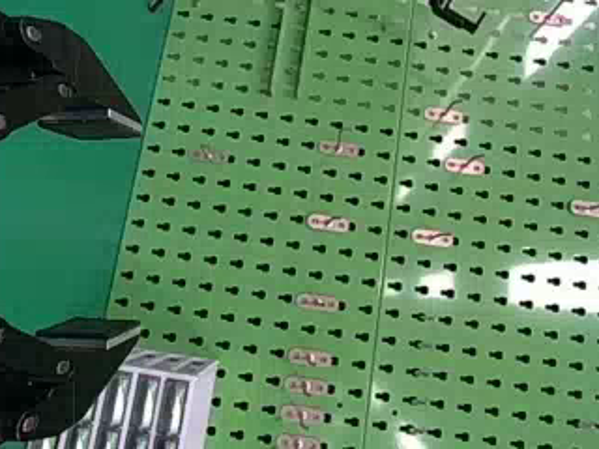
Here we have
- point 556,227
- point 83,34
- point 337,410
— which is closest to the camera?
point 83,34

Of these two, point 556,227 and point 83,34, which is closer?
point 83,34

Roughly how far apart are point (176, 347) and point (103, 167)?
0.340 m

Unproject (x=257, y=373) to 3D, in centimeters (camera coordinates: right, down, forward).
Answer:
(-7.6, 26.9, 73.0)

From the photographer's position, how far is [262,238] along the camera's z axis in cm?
76.9

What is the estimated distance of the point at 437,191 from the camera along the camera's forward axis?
0.778 m

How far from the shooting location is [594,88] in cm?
80.8

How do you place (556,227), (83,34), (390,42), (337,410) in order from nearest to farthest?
1. (83,34)
2. (337,410)
3. (556,227)
4. (390,42)

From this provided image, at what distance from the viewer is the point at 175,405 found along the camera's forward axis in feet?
1.884

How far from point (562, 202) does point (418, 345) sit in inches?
15.66

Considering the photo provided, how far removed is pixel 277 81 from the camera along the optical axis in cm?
82.3

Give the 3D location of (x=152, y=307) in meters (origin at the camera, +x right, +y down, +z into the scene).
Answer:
(-0.279, 0.158, 0.774)

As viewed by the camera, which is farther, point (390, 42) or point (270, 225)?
point (390, 42)

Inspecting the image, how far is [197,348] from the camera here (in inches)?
29.12

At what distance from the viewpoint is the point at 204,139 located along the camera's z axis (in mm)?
803

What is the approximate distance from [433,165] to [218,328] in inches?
20.57

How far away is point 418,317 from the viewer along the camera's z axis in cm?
76.3

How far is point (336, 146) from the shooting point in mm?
796

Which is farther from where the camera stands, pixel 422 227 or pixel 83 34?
pixel 422 227

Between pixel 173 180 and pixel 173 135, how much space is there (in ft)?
0.302

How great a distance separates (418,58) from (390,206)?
1.046 ft

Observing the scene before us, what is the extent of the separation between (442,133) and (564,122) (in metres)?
0.252

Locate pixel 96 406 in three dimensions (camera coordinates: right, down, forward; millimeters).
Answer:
(-288, 259, 576)
